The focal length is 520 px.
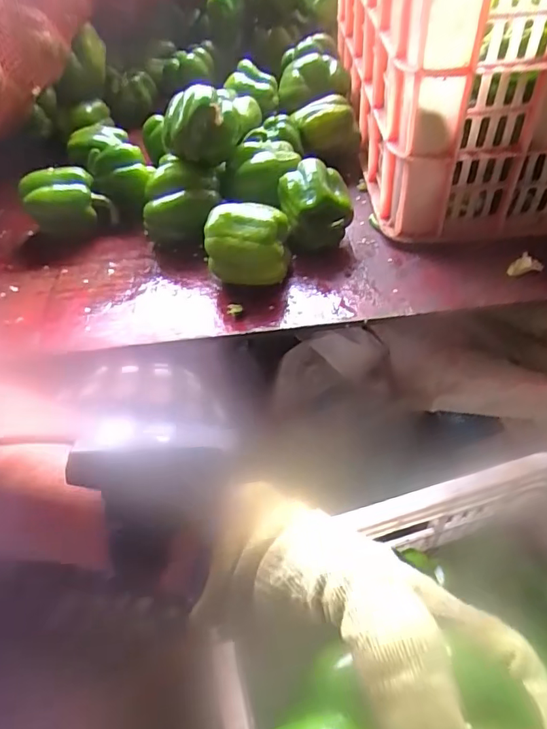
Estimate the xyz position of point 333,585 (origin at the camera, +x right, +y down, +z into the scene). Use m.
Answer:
(0.024, 0.087, 0.203)

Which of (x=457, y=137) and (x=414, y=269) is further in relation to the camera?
(x=414, y=269)

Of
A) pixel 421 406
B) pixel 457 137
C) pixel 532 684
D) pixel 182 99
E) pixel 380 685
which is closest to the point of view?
pixel 380 685

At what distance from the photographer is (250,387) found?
0.727 meters

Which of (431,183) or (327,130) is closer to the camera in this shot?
(431,183)

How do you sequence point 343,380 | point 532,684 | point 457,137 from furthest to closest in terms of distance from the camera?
point 343,380
point 457,137
point 532,684

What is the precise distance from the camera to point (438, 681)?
0.573 feet

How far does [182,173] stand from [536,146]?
0.361 m

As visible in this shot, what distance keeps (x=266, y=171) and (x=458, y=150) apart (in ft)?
0.692

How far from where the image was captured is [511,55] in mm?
432

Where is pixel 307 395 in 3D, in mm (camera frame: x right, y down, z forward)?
(48, 44, 724)

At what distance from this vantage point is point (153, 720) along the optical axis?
0.572 m

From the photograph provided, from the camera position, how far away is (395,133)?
1.654 ft

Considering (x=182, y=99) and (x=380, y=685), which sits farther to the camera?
(x=182, y=99)

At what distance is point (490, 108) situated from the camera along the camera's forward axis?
1.526 ft

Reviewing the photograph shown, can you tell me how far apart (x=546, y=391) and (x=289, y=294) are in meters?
0.290

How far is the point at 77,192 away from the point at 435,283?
1.348 ft

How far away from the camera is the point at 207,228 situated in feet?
1.640

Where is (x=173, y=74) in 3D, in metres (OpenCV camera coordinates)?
(-0.169, -0.488, 0.868)

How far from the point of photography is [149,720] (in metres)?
0.572

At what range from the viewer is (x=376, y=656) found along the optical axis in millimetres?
181

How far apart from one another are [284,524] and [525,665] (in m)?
0.117

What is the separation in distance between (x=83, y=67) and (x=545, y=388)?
842 millimetres
